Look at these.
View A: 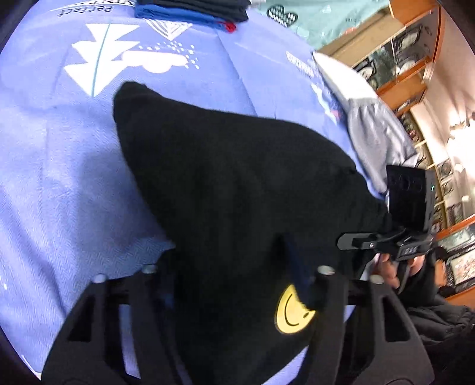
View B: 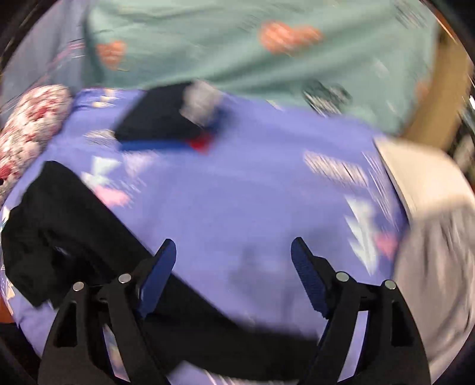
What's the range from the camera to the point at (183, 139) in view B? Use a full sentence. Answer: The point at (183, 139) in view B sits 35.7 centimetres from the camera.
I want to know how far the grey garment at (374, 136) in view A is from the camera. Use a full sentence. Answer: The z-distance from the camera to the grey garment at (374, 136) in view A is 49.4 centimetres.
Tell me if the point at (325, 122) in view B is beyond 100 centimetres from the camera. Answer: No
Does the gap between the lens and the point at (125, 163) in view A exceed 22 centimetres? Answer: No
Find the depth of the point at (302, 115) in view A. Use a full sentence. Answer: From the lens, the point at (302, 115) in view A is about 33.3 centimetres away.
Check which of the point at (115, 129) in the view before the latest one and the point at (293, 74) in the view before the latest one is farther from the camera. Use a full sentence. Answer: Seen from the camera, of the point at (115, 129) in the view before the latest one and the point at (293, 74) in the view before the latest one the further one is the point at (293, 74) in the view before the latest one.
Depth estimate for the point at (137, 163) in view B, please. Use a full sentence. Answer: The camera's distance to the point at (137, 163) in view B comes out to 35.9 centimetres.
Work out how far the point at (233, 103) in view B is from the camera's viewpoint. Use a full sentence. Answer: Looking through the camera, the point at (233, 103) in view B is about 46.9 centimetres away.
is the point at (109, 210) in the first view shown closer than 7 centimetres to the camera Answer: No
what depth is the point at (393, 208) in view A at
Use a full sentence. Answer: The distance between the lens and the point at (393, 208) in view A is 20.4 centimetres.
